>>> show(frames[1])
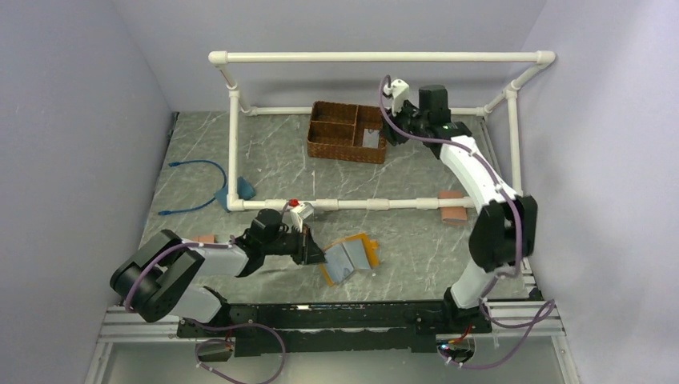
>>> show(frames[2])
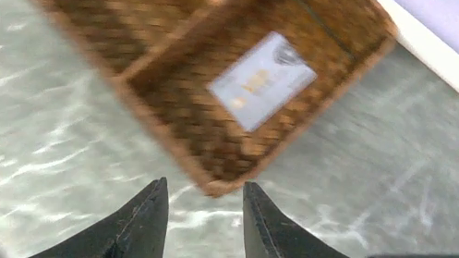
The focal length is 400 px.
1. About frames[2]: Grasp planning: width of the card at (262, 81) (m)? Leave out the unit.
0.06
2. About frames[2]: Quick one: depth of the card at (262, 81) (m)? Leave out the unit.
0.36
